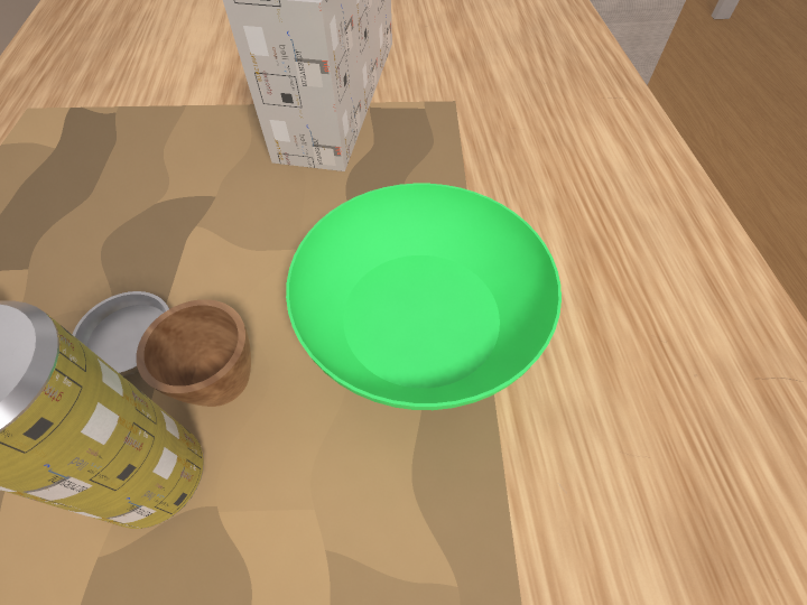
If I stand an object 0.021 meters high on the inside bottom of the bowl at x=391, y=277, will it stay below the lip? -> yes
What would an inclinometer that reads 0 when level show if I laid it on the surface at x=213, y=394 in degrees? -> 80°
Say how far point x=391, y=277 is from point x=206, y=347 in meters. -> 0.124 meters
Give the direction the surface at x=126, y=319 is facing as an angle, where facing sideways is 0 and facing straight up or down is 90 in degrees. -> 90°
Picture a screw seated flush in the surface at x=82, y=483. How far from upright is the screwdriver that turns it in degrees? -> 90°
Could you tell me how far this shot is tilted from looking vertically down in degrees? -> 34°
